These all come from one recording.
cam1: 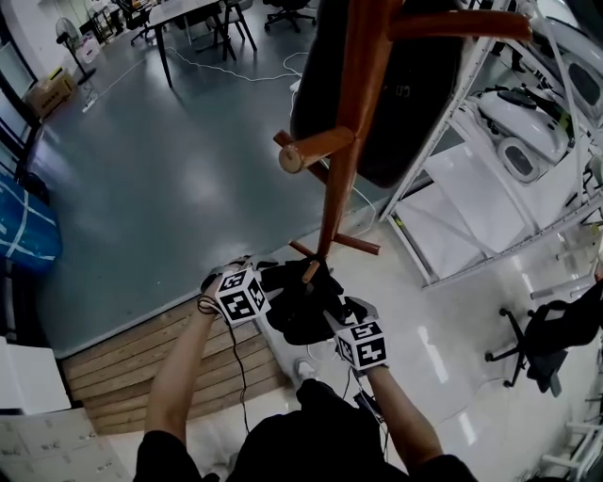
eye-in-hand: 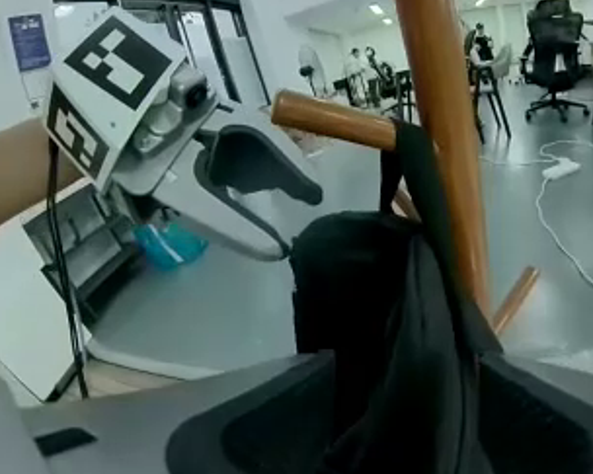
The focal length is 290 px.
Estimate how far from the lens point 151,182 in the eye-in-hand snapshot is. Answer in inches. 7.8 inches
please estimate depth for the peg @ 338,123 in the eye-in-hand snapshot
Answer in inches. 5.4 inches
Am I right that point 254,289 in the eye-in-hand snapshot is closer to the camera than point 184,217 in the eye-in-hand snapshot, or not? No
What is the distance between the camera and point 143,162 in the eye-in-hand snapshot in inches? 7.7 inches
